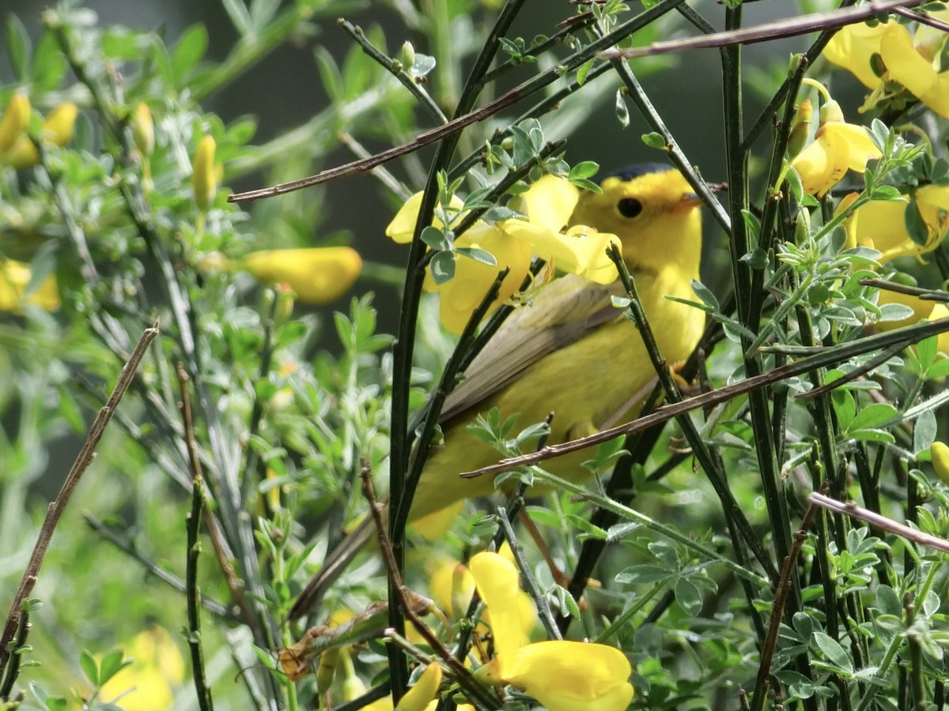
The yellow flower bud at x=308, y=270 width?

1.1 cm

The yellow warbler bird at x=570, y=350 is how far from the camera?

35.1 cm

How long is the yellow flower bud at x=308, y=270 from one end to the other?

2.3 cm

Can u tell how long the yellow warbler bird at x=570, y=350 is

11.3 cm

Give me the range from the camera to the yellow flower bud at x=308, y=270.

34.2 cm

